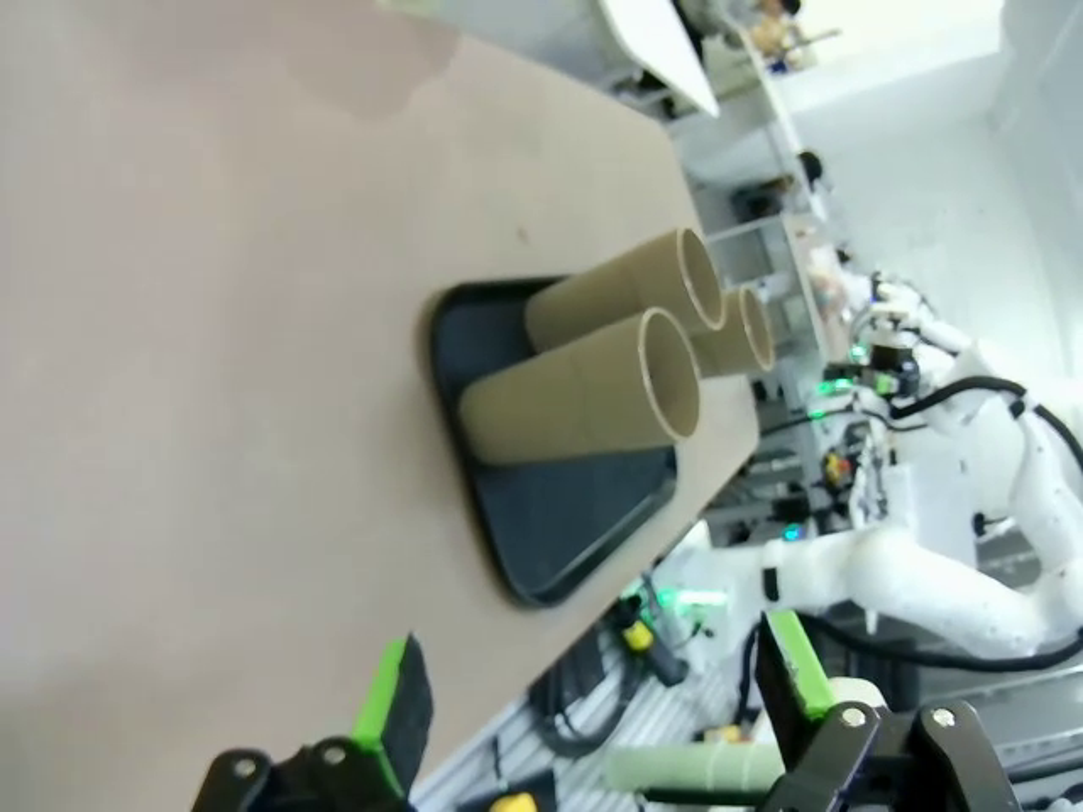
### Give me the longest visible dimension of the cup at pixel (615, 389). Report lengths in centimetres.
Maybe 16.6 cm.

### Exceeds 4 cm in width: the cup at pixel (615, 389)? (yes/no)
yes

